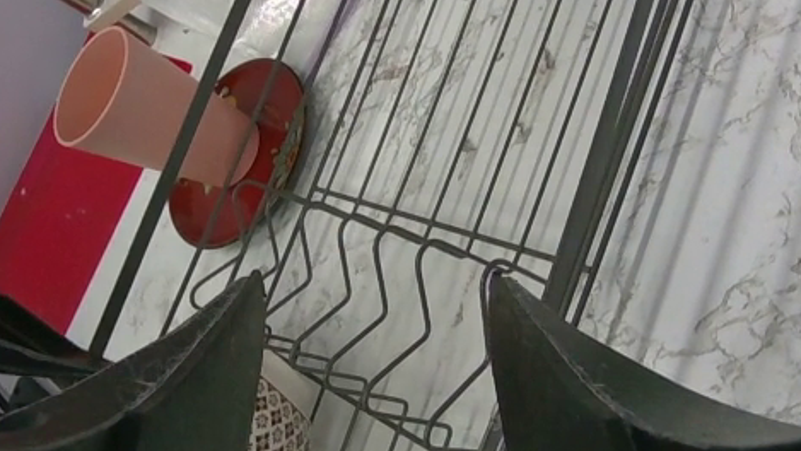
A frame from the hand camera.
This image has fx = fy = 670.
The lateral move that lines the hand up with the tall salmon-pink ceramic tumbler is 6 inches left.
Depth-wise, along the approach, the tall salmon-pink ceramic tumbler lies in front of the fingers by 10 inches.
